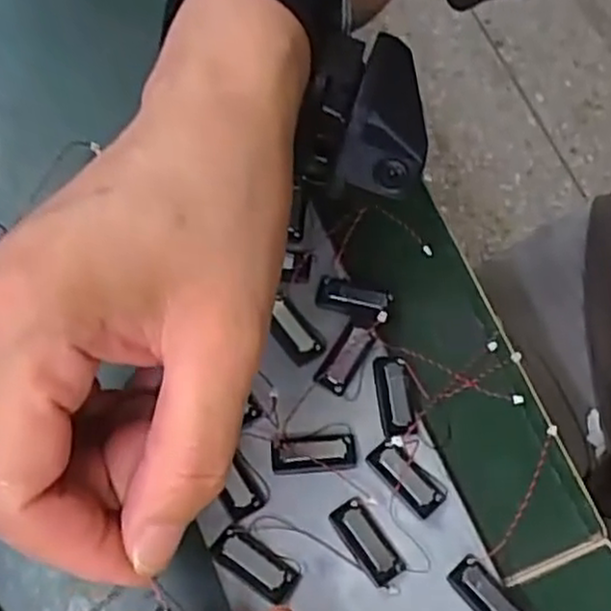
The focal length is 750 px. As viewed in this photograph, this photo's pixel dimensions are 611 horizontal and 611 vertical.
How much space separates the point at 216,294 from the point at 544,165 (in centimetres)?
108.8

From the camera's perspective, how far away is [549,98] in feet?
4.034

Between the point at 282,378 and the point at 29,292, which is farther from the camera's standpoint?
the point at 282,378

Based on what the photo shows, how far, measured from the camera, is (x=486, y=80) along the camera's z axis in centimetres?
124.6

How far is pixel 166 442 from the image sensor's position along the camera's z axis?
7.09 inches

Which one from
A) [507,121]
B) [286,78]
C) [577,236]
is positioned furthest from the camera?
[507,121]

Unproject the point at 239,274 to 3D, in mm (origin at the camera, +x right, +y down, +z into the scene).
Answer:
(-16, -7, 185)

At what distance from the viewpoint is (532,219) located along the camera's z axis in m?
1.139

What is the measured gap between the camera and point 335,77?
250 mm

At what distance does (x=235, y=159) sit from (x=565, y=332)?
287mm

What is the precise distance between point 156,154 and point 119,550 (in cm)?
9.7

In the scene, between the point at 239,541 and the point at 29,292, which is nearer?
the point at 29,292

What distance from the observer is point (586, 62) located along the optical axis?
1.297m

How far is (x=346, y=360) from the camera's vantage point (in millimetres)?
253

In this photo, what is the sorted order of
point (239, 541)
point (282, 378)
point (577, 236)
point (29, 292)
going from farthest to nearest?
point (577, 236), point (282, 378), point (239, 541), point (29, 292)

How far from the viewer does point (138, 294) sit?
176mm

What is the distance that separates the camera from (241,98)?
0.200 m

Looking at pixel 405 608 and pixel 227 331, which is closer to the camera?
pixel 227 331

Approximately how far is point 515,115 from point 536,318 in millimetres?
860

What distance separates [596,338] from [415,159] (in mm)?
229

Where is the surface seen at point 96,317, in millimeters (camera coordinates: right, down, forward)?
(-47, 3, 172)

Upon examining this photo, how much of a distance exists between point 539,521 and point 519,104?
108.6 cm

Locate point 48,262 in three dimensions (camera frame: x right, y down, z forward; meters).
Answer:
(-0.057, -0.009, 0.171)
